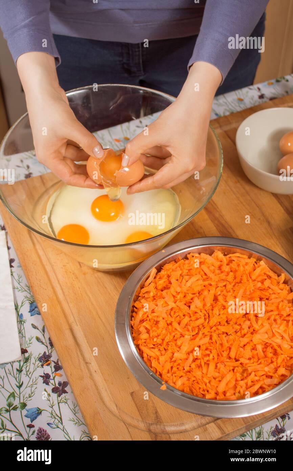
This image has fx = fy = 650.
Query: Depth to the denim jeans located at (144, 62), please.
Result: 98.6 centimeters
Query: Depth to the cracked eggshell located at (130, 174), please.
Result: 79.0 centimeters
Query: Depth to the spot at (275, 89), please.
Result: 104.5 centimeters
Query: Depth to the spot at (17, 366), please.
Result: 78.5 centimeters
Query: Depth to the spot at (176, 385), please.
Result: 71.0 centimeters
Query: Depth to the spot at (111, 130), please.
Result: 99.0 centimeters
